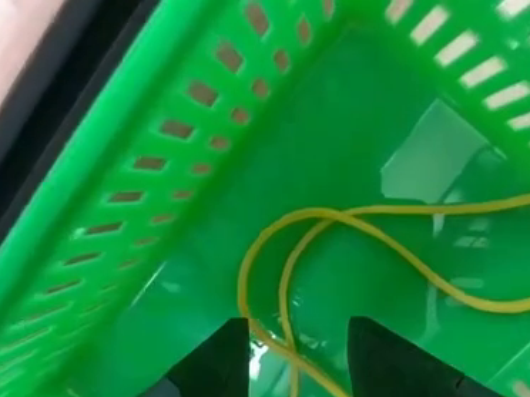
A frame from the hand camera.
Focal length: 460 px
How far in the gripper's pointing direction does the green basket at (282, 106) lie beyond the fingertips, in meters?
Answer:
~0.016 m
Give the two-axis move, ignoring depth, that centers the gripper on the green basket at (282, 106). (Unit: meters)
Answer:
0.005 m to the left / 0.052 m up
